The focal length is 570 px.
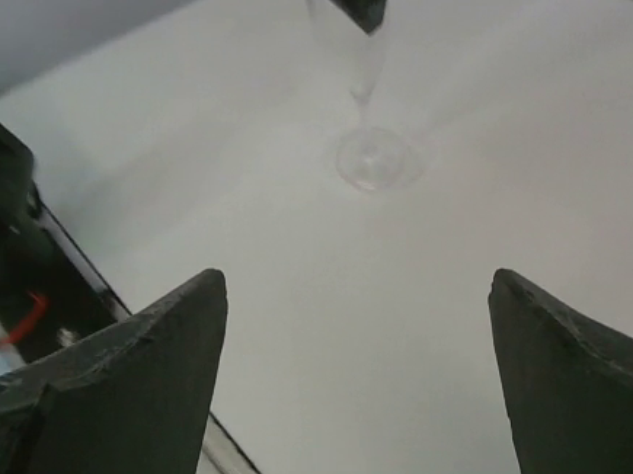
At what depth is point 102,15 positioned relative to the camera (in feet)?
2.409

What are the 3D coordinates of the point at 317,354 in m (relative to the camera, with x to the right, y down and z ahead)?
(0.002, 0.092, 0.452)

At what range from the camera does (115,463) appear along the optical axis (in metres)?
0.086

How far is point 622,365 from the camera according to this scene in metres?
0.083

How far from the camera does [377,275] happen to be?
48.8cm

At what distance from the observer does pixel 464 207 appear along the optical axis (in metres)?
0.522

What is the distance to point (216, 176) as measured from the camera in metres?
0.563

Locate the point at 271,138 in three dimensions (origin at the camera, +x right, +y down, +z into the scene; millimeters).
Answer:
(-45, -101, 587)

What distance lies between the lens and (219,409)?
433 mm

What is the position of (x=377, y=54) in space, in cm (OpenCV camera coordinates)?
(7.1, -21.1, 64.5)

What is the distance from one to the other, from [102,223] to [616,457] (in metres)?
0.524

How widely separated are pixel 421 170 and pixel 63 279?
335 mm

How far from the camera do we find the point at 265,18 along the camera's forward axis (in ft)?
2.325

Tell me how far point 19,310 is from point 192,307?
423mm

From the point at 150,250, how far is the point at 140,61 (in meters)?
0.272

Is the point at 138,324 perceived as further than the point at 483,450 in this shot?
No

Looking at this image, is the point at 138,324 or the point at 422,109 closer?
the point at 138,324

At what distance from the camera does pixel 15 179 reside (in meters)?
0.420

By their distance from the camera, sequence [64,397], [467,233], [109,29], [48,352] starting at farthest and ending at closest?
[109,29] → [467,233] → [48,352] → [64,397]

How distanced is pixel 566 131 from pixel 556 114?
1.04 inches

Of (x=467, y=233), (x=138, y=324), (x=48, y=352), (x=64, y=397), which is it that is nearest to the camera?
(x=64, y=397)

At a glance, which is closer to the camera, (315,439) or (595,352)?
(595,352)

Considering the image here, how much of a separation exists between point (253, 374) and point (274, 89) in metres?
0.326
